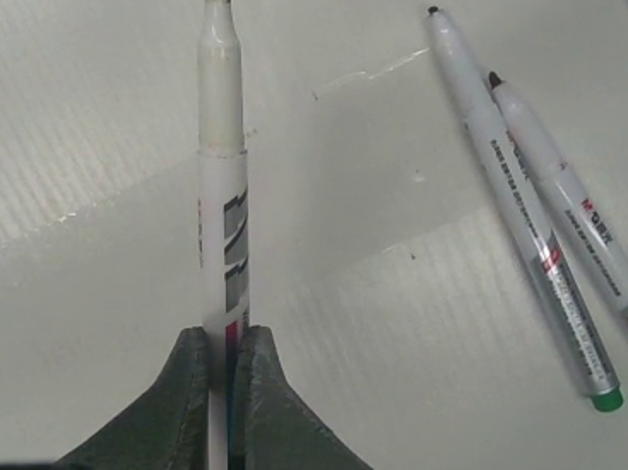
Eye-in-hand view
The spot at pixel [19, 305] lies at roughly 8 inches from the camera.
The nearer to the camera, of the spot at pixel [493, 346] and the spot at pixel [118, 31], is the spot at pixel [118, 31].
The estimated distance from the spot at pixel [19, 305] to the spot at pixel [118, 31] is 3 inches.
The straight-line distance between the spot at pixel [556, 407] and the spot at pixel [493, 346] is 1 inch.
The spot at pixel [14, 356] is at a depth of 8 inches.
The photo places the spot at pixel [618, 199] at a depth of 8 inches.
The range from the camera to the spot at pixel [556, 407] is 8 inches.
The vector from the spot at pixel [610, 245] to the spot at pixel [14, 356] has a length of 7 inches.
